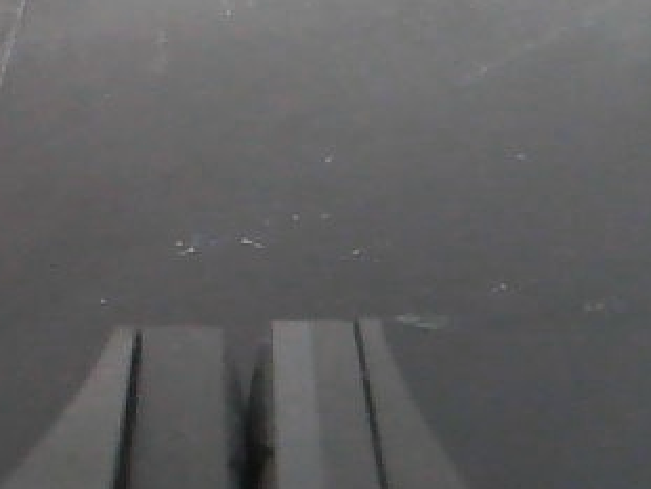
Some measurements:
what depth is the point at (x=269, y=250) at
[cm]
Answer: 32.2 centimeters
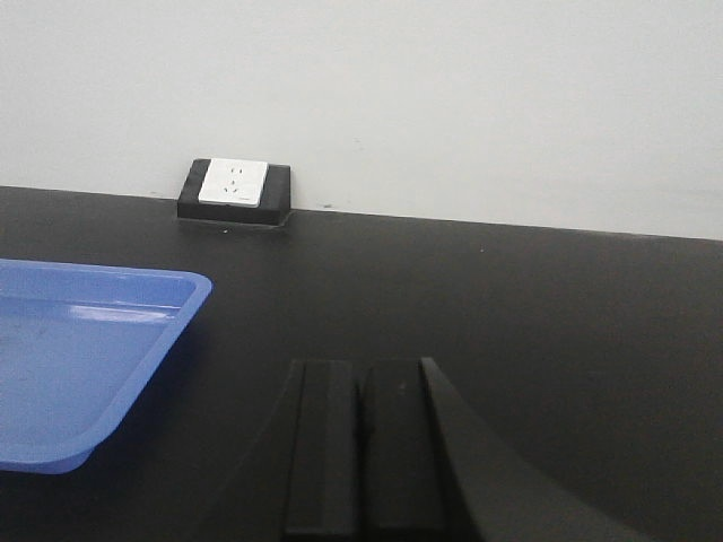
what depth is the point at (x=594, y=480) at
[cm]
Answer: 35.2 centimeters
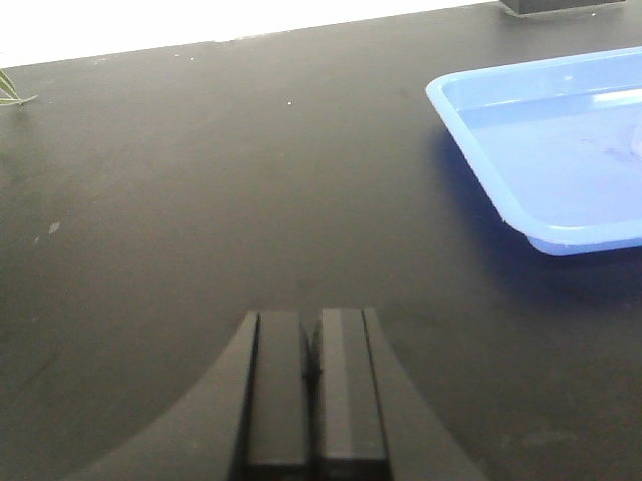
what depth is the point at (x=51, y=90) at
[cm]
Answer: 66.0 centimeters
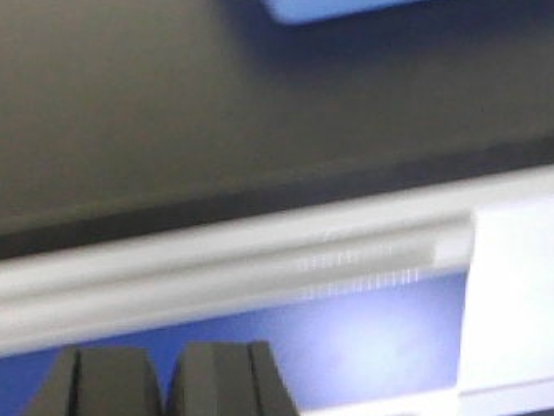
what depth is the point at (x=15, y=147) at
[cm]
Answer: 39.5 centimeters
